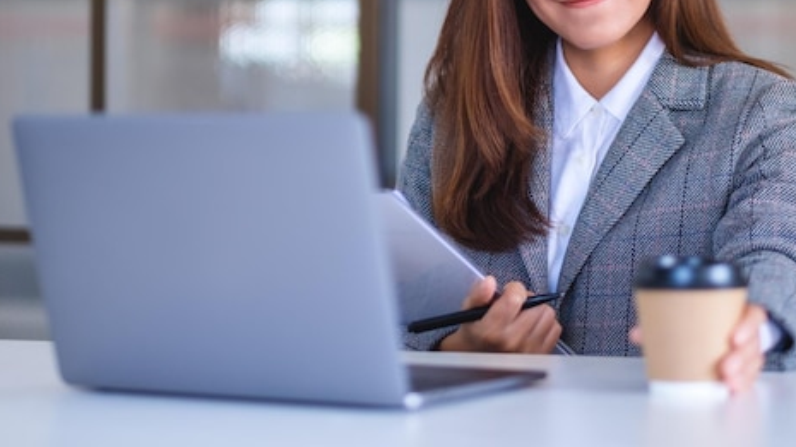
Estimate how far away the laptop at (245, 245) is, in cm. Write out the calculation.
Edge pixels: (61, 371), (543, 371)
Actual size ≈ 33.1 cm
Size in the image = 543 − 61 = 482 px
Focal length ≈ 2250 px
Depth = focal length × actual size / size in the image = 2250 × 33.1 / 482 = 154.5 cm
